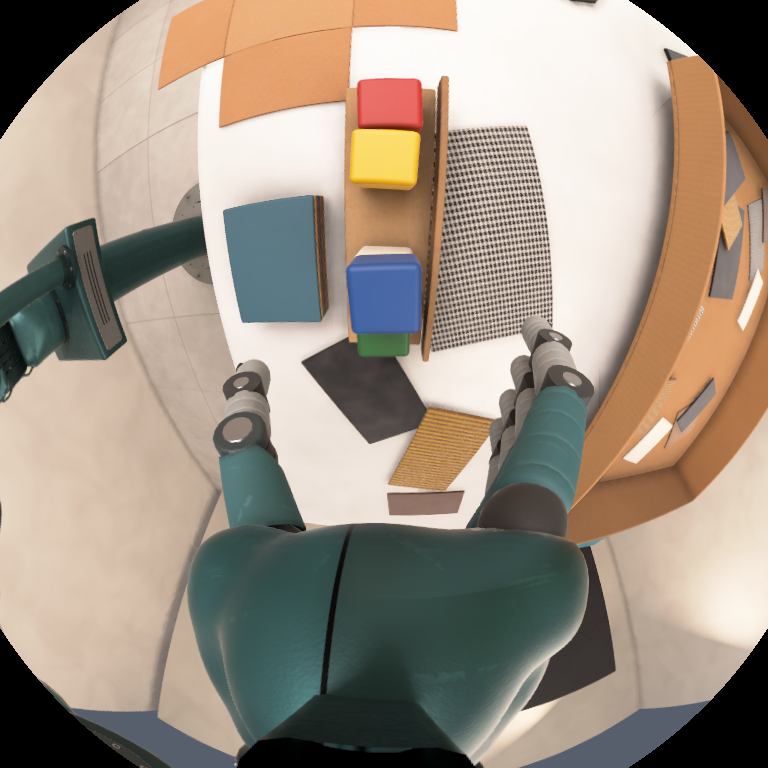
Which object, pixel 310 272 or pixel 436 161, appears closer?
pixel 436 161

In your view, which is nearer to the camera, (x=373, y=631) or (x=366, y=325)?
(x=373, y=631)

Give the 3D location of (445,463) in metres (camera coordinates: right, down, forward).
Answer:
(0.132, 0.171, 0.564)

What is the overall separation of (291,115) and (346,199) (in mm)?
151

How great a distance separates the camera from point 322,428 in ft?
1.73

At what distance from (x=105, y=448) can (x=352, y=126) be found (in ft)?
6.34

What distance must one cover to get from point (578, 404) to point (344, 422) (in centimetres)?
47.2

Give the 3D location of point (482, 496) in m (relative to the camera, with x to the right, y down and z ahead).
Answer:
(0.267, 0.304, 0.667)

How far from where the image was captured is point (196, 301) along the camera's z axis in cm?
110.0

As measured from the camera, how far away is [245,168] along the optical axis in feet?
0.82

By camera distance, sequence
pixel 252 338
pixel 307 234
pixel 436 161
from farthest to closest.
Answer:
pixel 252 338 → pixel 307 234 → pixel 436 161

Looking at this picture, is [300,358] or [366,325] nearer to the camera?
[366,325]

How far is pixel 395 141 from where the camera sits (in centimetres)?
16.8

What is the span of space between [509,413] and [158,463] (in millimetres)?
2269

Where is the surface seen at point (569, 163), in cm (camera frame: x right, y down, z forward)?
(24.5, -29.1, 21.8)

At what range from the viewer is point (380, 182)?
7.66 inches

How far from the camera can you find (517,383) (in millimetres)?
122

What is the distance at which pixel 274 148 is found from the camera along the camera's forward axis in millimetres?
236

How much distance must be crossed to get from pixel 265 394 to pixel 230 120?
384 millimetres

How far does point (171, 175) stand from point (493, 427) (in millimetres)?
1504

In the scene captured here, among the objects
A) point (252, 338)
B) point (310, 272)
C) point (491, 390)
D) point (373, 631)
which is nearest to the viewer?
point (373, 631)

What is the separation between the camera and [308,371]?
0.44 m

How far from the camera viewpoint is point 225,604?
28 millimetres
